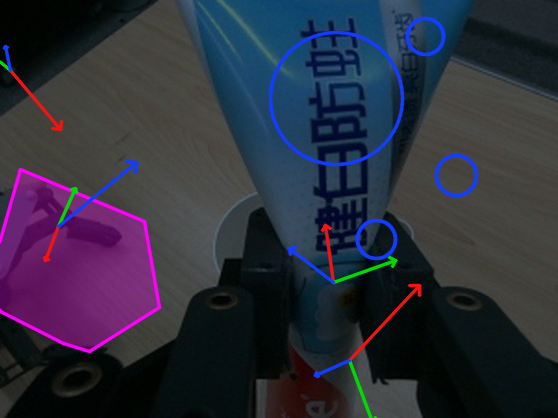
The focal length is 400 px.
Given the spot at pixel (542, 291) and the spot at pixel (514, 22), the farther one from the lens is the spot at pixel (514, 22).
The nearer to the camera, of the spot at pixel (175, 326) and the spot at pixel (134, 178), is the spot at pixel (175, 326).
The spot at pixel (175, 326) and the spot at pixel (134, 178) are 15.6 cm apart.
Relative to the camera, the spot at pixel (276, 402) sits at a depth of 10.6 cm.
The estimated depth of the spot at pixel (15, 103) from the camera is 139.6 cm.
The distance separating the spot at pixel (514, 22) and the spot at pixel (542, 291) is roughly 132.3 cm.
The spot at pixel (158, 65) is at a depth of 47.3 cm.
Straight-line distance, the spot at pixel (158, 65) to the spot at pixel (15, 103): 122.0 cm.
